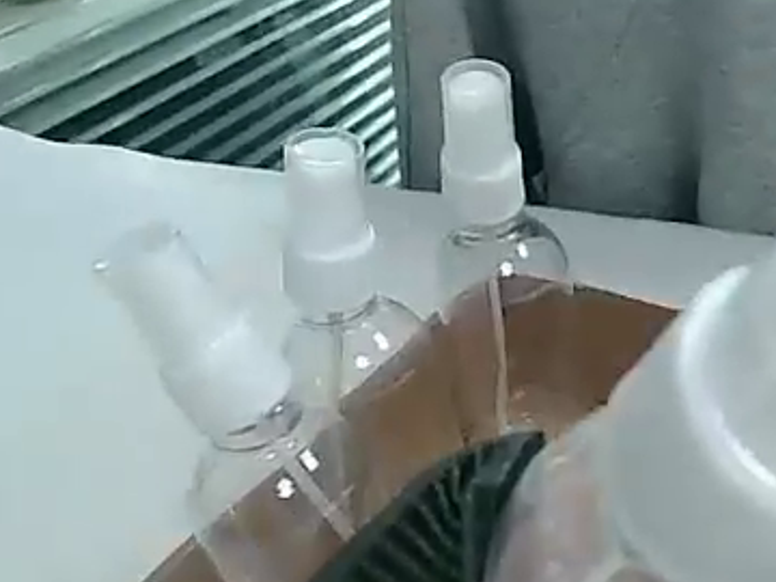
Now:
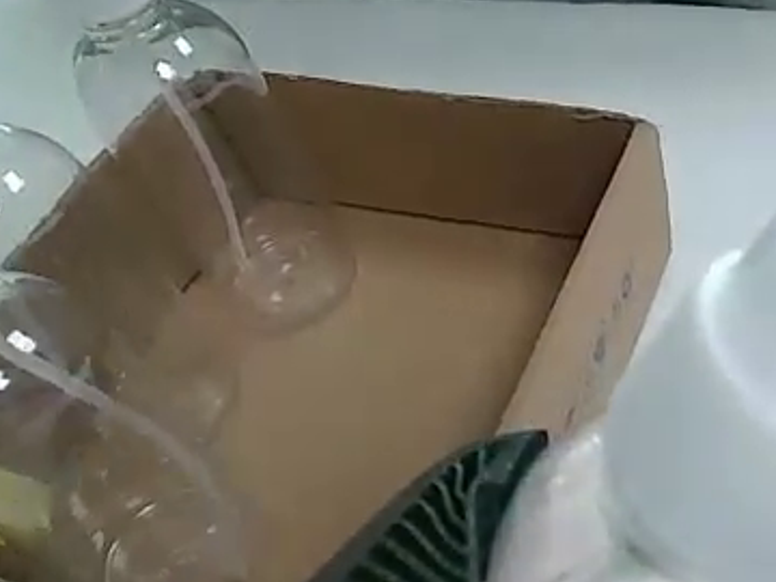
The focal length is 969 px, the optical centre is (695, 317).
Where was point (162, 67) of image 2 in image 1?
[505, 266]
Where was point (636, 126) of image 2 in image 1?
out of view
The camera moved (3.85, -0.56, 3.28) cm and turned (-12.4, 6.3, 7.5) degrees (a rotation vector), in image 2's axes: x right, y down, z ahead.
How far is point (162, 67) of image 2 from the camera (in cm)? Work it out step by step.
Same point in image 1: (505, 266)
Lens distortion: small
Corrected for the turn = (505, 266) rotated by (12.4, -6.3, -7.5) degrees = (363, 80)
Parallax in x = 363 - 162 = 201 px
Pixels from centre = 363 - 695 = -332 px
Depth = (focal length * move right - pixels from centre * move ahead) / parallax = (969 * 3.85 - (-332) * 3.28) / 201 = (3730.65 - (-1088.96)) / 201 = 4819.61 / 201 = 24.0 cm
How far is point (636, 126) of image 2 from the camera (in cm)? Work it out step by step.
Same point in image 1: out of view, so can't triangulate
Estimated depth ≈ 27.3 cm
